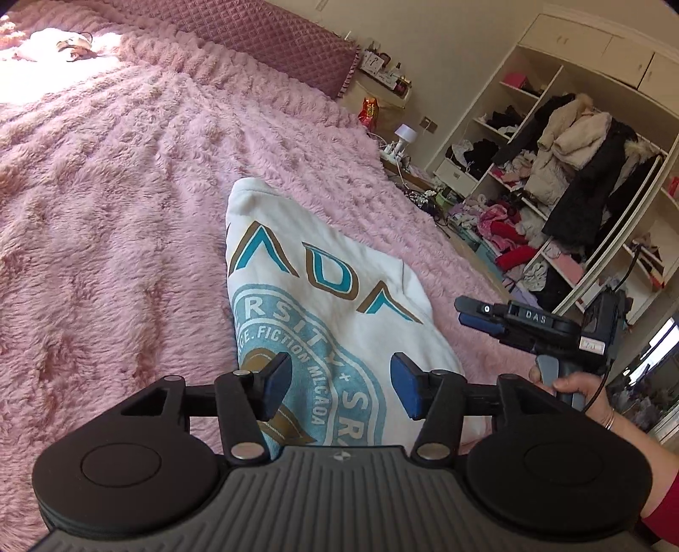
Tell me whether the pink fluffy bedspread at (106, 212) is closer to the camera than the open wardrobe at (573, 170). Yes.
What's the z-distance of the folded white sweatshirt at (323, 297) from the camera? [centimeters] 29.4 centimeters.
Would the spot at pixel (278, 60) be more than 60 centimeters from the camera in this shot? Yes.
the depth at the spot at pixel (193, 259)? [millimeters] 271 millimeters.
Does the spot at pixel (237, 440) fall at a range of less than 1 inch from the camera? No.
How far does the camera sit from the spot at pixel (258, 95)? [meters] 1.193 meters.
